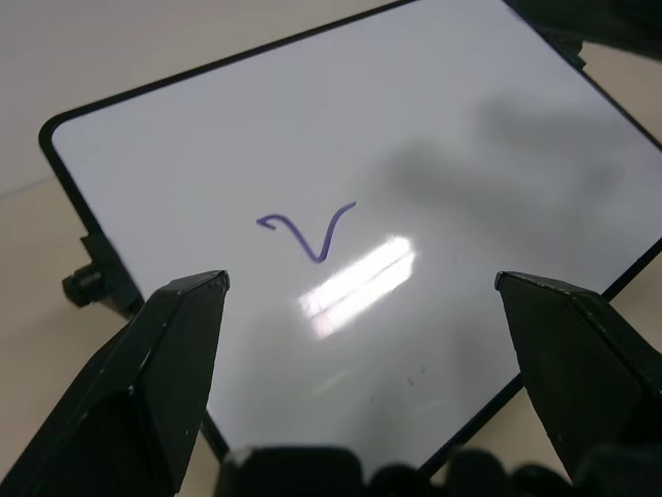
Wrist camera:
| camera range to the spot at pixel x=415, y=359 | 150 mm |
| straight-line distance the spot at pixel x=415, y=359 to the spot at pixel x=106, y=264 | 108 mm |
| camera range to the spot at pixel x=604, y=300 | 75 mm |
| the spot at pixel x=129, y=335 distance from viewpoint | 66 mm |
